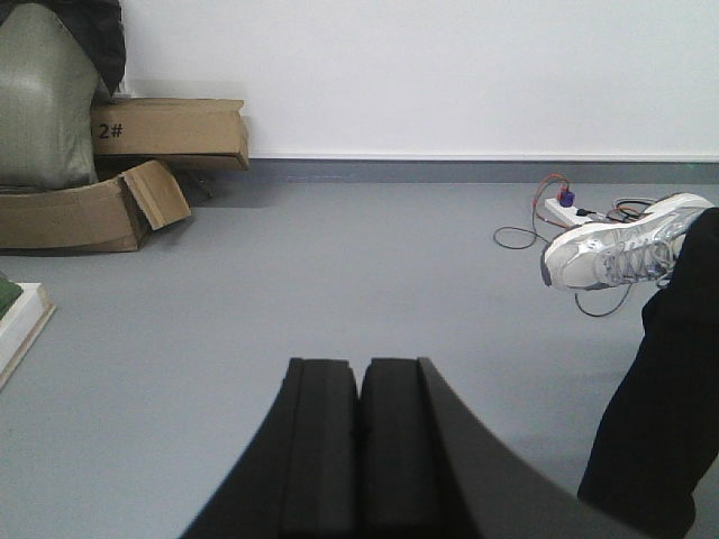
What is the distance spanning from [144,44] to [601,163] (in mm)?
1838

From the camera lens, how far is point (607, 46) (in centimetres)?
205.9

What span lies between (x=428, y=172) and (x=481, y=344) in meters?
1.010

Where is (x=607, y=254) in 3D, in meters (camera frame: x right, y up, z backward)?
(0.364, -0.002, -0.821)

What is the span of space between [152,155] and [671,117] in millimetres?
1969

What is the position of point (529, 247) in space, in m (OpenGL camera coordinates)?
(0.586, 0.018, -1.916)

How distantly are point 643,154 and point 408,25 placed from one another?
3.635 ft

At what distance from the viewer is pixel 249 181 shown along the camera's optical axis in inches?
91.58

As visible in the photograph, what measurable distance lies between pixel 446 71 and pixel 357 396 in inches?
83.91

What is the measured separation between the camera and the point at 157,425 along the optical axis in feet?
4.056

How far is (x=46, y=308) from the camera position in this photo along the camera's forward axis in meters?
1.551

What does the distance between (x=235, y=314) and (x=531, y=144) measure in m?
1.399

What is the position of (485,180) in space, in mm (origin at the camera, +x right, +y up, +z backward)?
(533, 305, -2337)

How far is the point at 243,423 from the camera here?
48.96 inches

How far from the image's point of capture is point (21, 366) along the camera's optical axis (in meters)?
1.386

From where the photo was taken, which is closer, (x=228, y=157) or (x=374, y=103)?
(x=228, y=157)

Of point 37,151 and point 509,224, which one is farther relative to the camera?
point 509,224

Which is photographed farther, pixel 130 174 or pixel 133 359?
pixel 130 174

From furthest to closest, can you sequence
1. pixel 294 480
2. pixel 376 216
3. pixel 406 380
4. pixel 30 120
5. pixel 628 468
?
pixel 376 216 → pixel 30 120 → pixel 628 468 → pixel 406 380 → pixel 294 480

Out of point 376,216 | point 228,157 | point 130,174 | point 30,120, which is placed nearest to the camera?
point 30,120

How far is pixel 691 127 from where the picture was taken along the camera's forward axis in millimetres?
2236

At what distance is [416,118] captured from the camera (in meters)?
2.199

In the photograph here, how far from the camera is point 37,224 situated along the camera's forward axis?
172.1 cm
